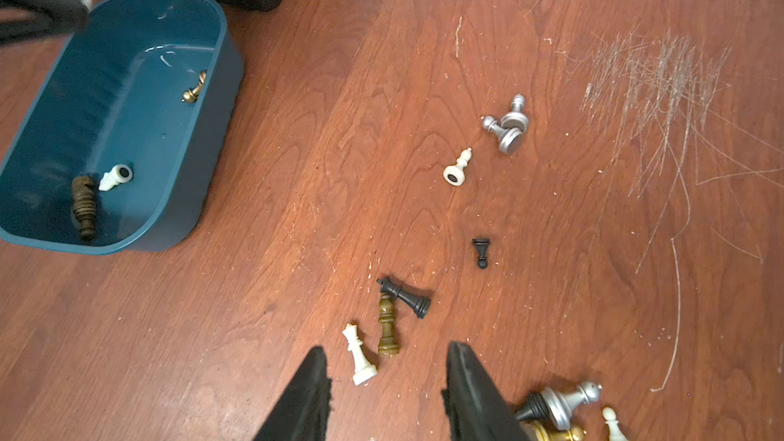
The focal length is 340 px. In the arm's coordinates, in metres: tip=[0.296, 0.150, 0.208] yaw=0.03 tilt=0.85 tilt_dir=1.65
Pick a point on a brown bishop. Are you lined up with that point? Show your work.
Brown bishop: pixel (387, 326)
Going straight down, the gripper lands at: (407, 336)
Gap right in the picture ≈ -0.015 m
Gap up in the picture ≈ 0.007 m
Picture right, in the arm's axes = (cos(yaw), sin(yaw)) = (cos(0.03), sin(0.03)) = (1.000, 0.030)
Picture up, in the arm's axes = (-sin(yaw), cos(yaw)) = (-0.030, 1.000)
Move = gap right × picture right + gap up × picture up = -0.015 × (1.000, 0.030) + 0.007 × (-0.030, 1.000) = (-0.015, 0.007) m
New position = tip + move = (0.296, 0.150) + (-0.015, 0.007) = (0.281, 0.157) m
Length of the move = √((-0.015)² + 0.007²) = 0.017 m
Lined up (within 0.02 m)? 0.017 < 0.02, so yes
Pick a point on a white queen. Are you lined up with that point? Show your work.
White queen: pixel (360, 355)
Going straight down, the gripper lands at: (407, 336)
Gap right in the picture ≈ -0.036 m
Gap up in the picture ≈ -0.012 m
Picture right, in the arm's axes = (cos(yaw), sin(yaw)) = (cos(0.03), sin(0.03)) = (1.000, 0.030)
Picture up, in the arm's axes = (-sin(yaw), cos(yaw)) = (-0.030, 1.000)
Move = gap right × picture right + gap up × picture up = -0.036 × (1.000, 0.030) + (-0.012) × (-0.030, 1.000) = (-0.036, -0.013) m
New position = tip + move = (0.296, 0.150) + (-0.036, -0.013) = (0.260, 0.137) m
Length of the move = √((-0.036)² + (-0.013)²) = 0.038 m
Lined up (within 0.02 m)? 0.038 ≥ 0.02, so no
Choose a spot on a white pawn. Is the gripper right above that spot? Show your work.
White pawn: pixel (458, 167)
Going straight down, the gripper lands at: (407, 336)
Gap right in the picture ≈ 0.049 m
Gap up in the picture ≈ 0.134 m
Picture right, in the arm's axes = (cos(yaw), sin(yaw)) = (cos(0.03), sin(0.03)) = (1.000, 0.030)
Picture up, in the arm's axes = (-sin(yaw), cos(yaw)) = (-0.030, 1.000)
Move = gap right × picture right + gap up × picture up = 0.049 × (1.000, 0.030) + 0.134 × (-0.030, 1.000) = (0.045, 0.135) m
New position = tip + move = (0.296, 0.150) + (0.045, 0.135) = (0.341, 0.285) m
Length of the move = √(0.045² + 0.135²) = 0.142 m
Lined up (within 0.02 m)? 0.142 ≥ 0.02, so no
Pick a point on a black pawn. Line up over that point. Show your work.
Black pawn: pixel (482, 250)
Going straight down, the gripper lands at: (407, 336)
Gap right in the picture ≈ 0.065 m
Gap up in the picture ≈ 0.064 m
Picture right, in the arm's axes = (cos(yaw), sin(yaw)) = (cos(0.03), sin(0.03)) = (1.000, 0.030)
Picture up, in the arm's axes = (-sin(yaw), cos(yaw)) = (-0.030, 1.000)
Move = gap right × picture right + gap up × picture up = 0.065 × (1.000, 0.030) + 0.064 × (-0.030, 1.000) = (0.063, 0.066) m
New position = tip + move = (0.296, 0.150) + (0.063, 0.066) = (0.359, 0.216) m
Length of the move = √(0.063² + 0.066²) = 0.091 m
Lined up before moving (within 0.02 m)? 0.091 ≥ 0.02, so no
